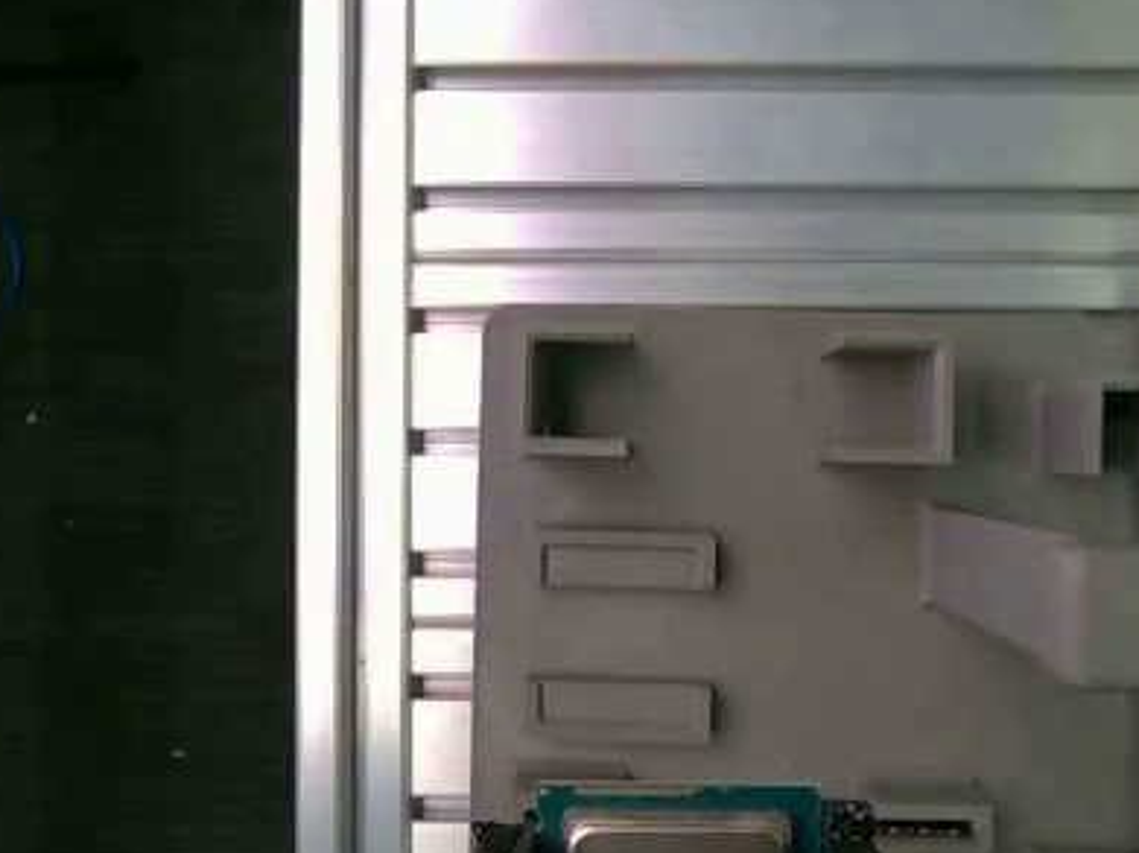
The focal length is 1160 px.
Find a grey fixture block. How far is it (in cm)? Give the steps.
Position in the image: (1108, 614)
Edges: (1048, 666), (1071, 539)
Apparent size = sqrt((1071 - 1048)^2 + (666 - 539)^2) = 129 px
True size ≈ 2.7 cm
Distance from the camera = focal length * true size / apparent size = 1160 * 2.7 / 129 = 24.3 cm
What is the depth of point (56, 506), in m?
1.222
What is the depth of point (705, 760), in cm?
36.9
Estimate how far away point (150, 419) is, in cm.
122.3
